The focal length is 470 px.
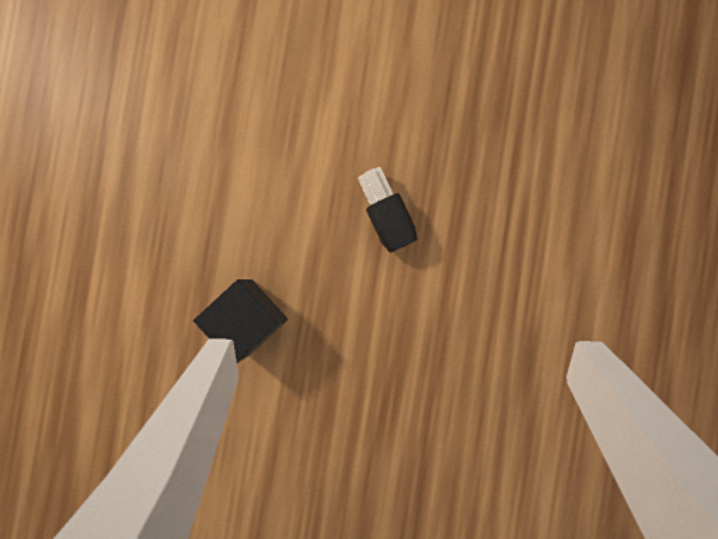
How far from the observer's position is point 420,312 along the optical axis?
23.0 cm

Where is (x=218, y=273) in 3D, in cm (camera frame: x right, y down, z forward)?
(-7.0, 0.2, 23.3)

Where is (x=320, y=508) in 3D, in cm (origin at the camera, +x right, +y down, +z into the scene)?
(-1.9, 11.6, 22.9)

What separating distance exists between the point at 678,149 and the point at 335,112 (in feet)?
0.549

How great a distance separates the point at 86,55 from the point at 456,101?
0.612 ft

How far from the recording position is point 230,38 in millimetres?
235

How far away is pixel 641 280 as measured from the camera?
228mm

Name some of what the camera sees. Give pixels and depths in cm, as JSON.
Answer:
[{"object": "block", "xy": [241, 317], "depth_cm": 20.5}, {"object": "plug", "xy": [387, 211], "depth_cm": 21.7}]

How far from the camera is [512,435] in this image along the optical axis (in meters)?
0.228

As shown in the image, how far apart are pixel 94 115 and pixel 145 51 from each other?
1.61 inches

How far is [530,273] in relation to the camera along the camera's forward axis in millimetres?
229

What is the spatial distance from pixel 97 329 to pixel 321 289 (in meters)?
0.113

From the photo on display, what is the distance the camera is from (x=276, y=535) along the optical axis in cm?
22.9

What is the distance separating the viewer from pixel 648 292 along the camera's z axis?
22.8 cm

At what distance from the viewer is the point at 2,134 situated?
23.7 centimetres
